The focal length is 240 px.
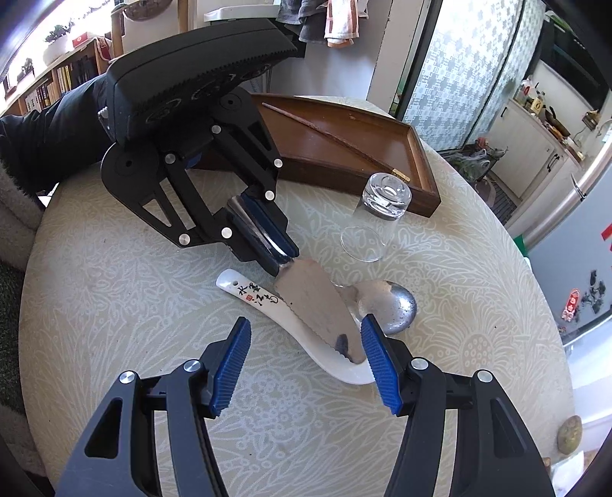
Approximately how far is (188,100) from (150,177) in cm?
5.2

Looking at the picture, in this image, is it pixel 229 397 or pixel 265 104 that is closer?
pixel 229 397

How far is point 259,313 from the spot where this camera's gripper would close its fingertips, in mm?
44

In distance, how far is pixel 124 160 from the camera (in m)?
0.10

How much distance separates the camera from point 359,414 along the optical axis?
128 mm

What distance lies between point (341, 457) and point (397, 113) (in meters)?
1.02

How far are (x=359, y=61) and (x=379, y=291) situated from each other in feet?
2.39

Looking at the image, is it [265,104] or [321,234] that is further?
[265,104]

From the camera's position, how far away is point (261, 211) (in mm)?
153

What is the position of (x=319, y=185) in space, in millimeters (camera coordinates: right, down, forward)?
(14, -72, 228)

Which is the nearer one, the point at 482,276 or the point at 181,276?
the point at 181,276

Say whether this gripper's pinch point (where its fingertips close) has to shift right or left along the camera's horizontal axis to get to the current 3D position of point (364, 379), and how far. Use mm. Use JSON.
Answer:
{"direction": "right", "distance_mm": 35}

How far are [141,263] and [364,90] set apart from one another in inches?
29.12

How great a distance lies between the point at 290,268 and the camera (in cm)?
16.3

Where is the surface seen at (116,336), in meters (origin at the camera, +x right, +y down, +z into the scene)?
(-0.146, 0.060, 0.129)

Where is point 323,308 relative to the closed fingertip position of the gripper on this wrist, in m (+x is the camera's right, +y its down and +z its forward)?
(0.010, -0.004, 0.021)

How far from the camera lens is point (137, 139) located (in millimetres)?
88

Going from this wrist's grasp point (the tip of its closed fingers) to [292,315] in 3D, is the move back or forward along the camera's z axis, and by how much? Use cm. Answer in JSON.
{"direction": "forward", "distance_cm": 1.9}

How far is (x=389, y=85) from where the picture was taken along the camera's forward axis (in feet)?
1.87

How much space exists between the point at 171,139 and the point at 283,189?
12.5cm

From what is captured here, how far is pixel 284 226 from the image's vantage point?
167mm

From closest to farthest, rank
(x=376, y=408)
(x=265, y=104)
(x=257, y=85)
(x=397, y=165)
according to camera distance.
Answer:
(x=376, y=408), (x=397, y=165), (x=265, y=104), (x=257, y=85)

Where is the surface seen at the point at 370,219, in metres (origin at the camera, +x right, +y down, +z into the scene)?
(0.046, -0.027, 0.160)

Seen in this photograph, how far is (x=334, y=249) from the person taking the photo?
0.19 m

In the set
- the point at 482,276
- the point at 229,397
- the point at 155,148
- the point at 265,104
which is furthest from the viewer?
the point at 265,104

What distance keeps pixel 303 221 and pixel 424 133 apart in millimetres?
1127

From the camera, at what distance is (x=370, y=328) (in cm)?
10.1
